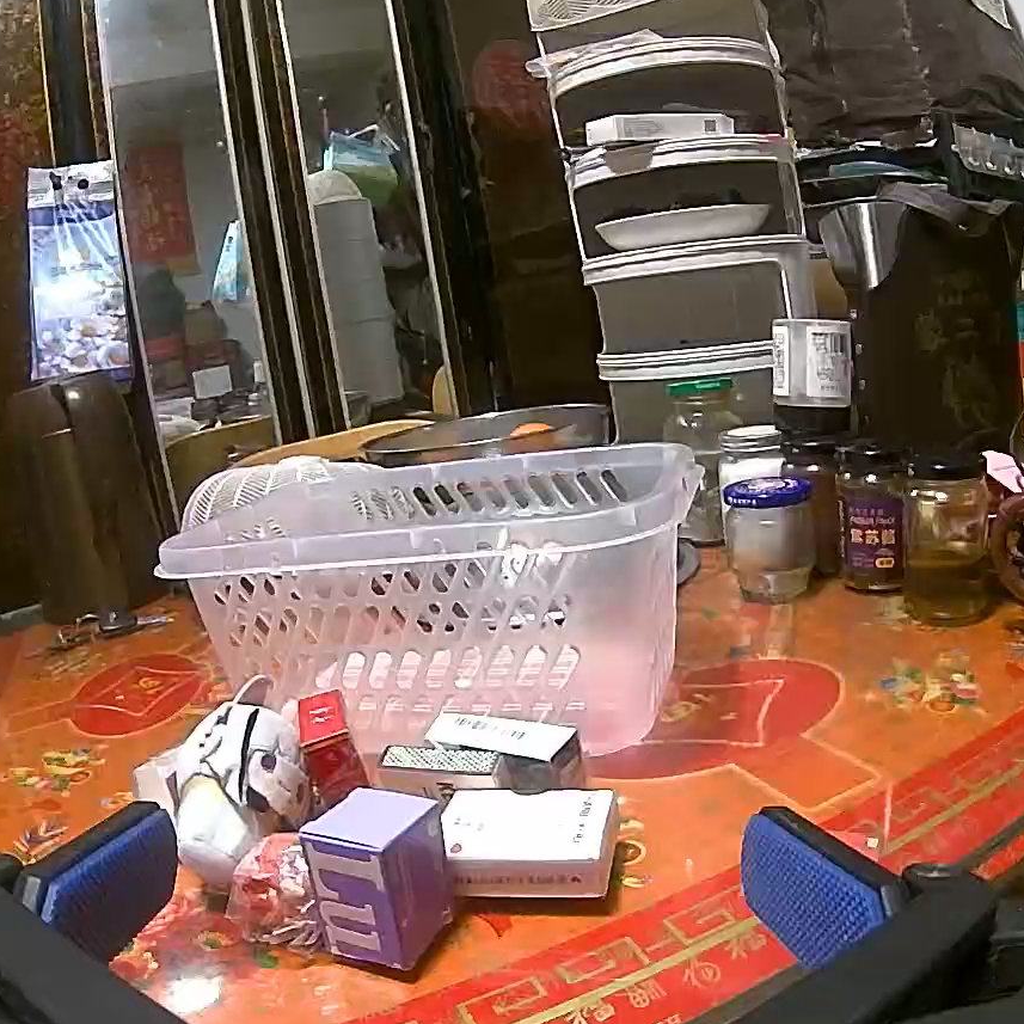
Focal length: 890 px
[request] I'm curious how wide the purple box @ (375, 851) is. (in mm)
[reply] 50
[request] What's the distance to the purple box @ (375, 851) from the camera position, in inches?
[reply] 11.5
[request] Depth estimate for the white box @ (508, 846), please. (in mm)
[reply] 332
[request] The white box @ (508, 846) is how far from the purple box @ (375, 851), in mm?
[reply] 61
